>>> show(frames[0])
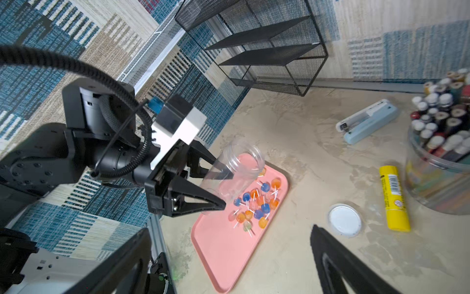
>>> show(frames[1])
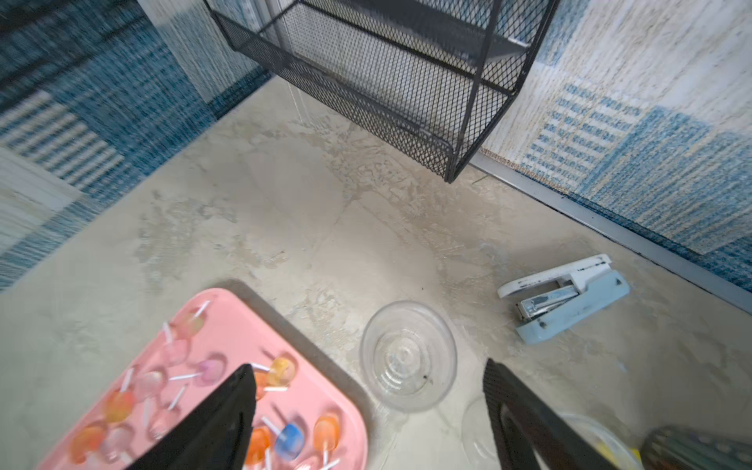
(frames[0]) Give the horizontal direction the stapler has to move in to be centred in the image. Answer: left
